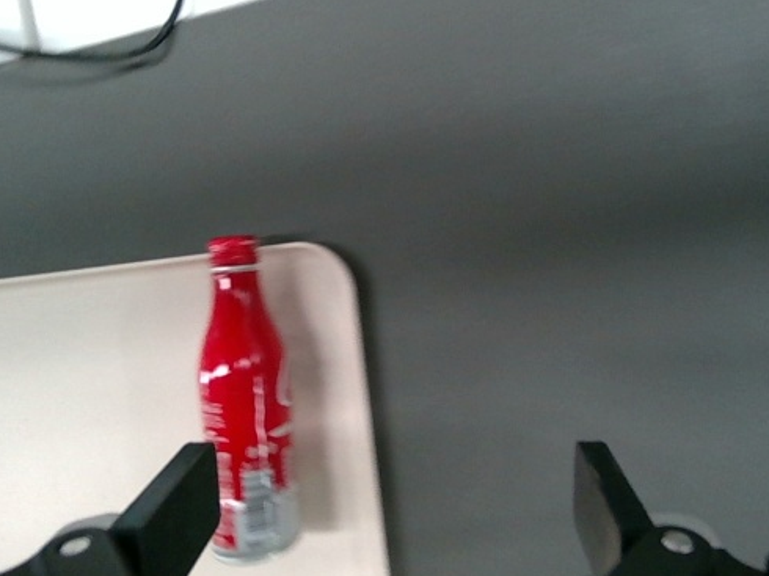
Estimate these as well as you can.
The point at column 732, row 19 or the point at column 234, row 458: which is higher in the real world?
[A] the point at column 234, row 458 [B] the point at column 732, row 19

A

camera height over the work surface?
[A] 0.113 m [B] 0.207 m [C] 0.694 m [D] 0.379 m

D

